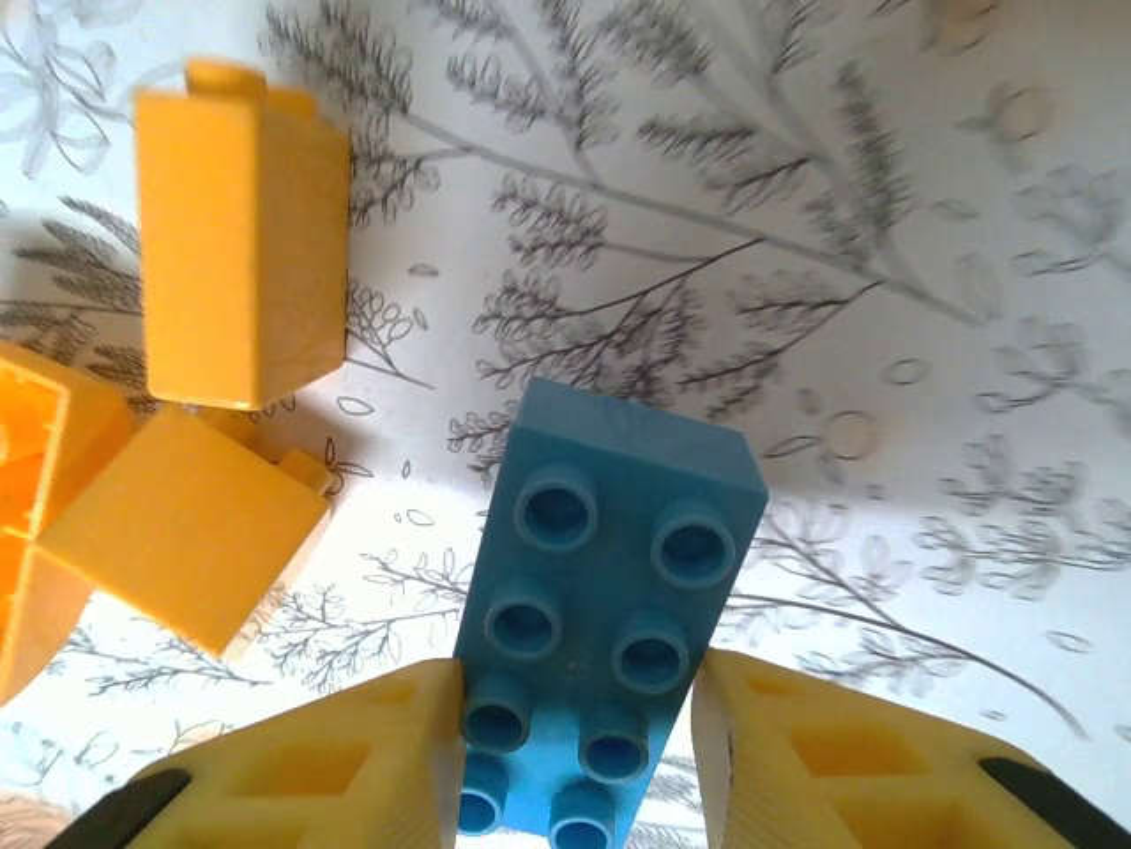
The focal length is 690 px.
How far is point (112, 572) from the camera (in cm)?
10.0
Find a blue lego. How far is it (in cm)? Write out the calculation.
Pixel: (626, 504)
Edge pixels: (468, 595), (699, 660)
Size in pixels = sqrt((699 - 468)**2 + (660 - 595)**2) = 240 px
True size ~ 3.1 cm
Distance = focal length * true size / size in pixels = 690 * 3.1 / 240 = 8.9 cm
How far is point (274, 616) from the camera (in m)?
0.14
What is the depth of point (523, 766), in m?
0.10
